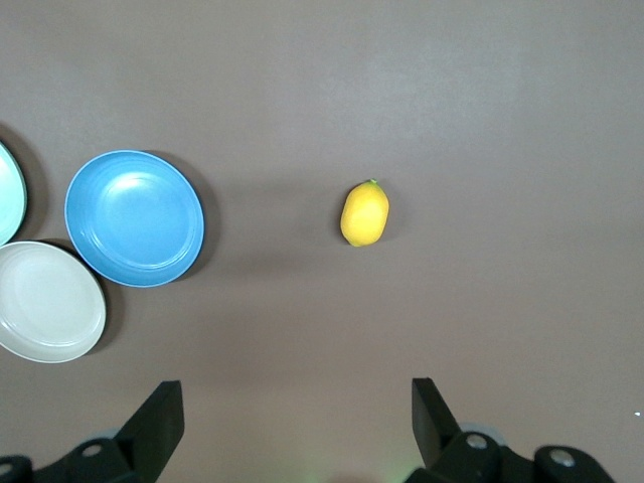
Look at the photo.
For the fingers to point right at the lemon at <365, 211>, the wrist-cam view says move up.
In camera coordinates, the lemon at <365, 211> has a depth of 49.4 cm.
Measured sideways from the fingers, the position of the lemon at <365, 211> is 6.6 cm to the right.
